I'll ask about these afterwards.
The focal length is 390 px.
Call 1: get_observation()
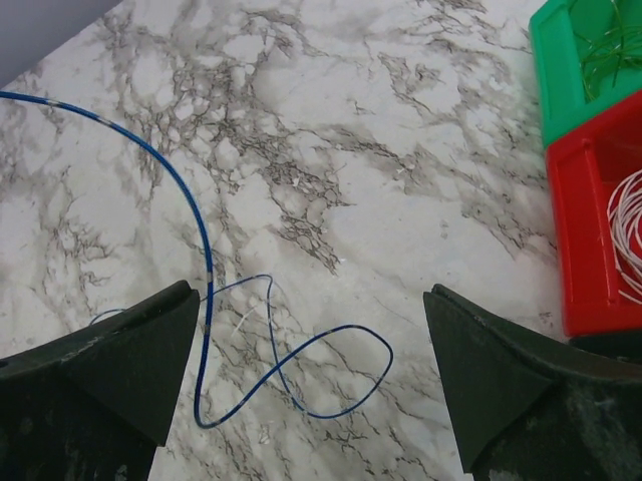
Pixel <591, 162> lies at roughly 8.7 inches from the camera.
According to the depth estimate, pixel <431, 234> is 11.0 inches from the camera.
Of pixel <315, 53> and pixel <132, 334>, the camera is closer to pixel <132, 334>.
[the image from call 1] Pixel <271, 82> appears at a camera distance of 15.5 inches.
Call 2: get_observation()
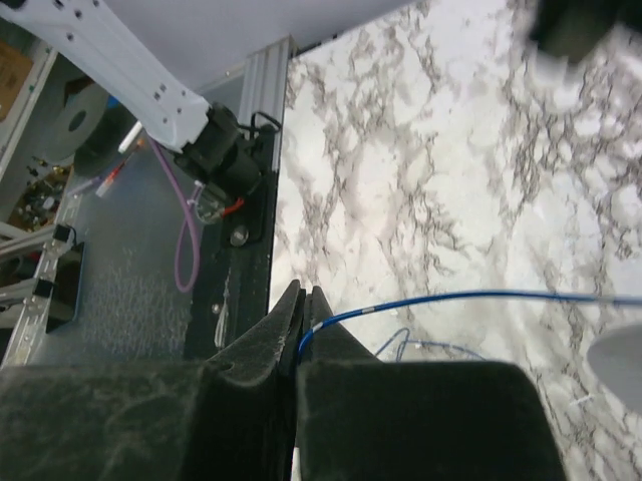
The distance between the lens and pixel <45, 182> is 81.0 inches.
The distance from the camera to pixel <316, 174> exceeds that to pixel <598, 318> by 8.3 inches.
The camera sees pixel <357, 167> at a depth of 19.3 inches.
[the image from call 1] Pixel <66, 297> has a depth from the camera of 13.8 inches.
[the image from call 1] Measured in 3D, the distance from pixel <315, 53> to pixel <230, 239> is 8.3 inches.
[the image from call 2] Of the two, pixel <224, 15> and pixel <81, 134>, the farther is pixel <81, 134>.
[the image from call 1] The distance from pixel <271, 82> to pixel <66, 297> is 11.0 inches.
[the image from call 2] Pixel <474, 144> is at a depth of 16.6 inches.
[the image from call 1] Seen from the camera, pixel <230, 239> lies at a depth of 12.8 inches.
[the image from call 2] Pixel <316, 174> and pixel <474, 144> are 7.8 inches apart.
